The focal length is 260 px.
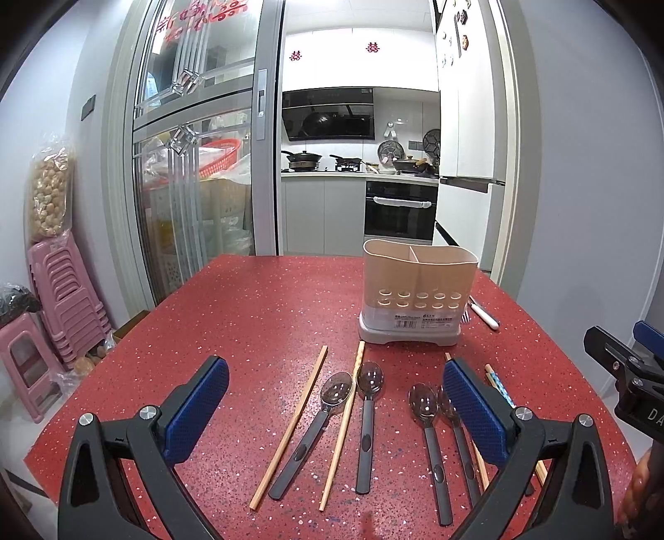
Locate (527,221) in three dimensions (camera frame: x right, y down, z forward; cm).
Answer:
(47.5, -15.5, 49.0)

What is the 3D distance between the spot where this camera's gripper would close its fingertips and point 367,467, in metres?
0.145

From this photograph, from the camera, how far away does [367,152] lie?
2.287 metres

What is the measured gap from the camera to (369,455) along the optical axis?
19.9cm

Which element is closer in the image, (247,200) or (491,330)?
(491,330)

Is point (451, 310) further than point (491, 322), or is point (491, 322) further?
point (491, 322)

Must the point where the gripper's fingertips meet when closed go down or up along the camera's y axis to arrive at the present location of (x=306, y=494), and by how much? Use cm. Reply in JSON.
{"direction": "down", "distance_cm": 14.4}

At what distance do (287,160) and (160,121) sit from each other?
180.1cm

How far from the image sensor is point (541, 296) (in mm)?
547

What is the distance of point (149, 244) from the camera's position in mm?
888

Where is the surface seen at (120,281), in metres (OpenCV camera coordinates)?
(-0.988, -0.012, 0.869)

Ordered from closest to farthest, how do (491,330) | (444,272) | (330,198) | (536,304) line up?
(444,272) < (491,330) < (536,304) < (330,198)

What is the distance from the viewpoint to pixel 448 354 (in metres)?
0.328

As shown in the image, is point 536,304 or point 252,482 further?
point 536,304

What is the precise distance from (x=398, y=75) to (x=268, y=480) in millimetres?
2457

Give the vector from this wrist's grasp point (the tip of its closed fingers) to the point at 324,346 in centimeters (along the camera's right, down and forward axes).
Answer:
(-1.5, 5.1, 21.6)

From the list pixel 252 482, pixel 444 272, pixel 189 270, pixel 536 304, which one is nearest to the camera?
pixel 252 482

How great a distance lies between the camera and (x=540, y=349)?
32.0 cm

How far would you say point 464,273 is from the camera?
304mm

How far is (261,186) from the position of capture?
0.665 metres

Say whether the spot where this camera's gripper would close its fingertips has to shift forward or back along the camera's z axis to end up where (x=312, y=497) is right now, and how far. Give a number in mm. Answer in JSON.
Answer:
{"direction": "forward", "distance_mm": 30}

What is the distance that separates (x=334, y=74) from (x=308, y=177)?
1012mm

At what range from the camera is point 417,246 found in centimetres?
36.5

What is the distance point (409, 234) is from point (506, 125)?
1539 mm

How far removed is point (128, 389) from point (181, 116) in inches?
33.00

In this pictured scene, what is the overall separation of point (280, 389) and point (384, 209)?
1.935m

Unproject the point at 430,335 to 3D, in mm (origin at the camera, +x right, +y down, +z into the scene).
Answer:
(137, 74, 347)
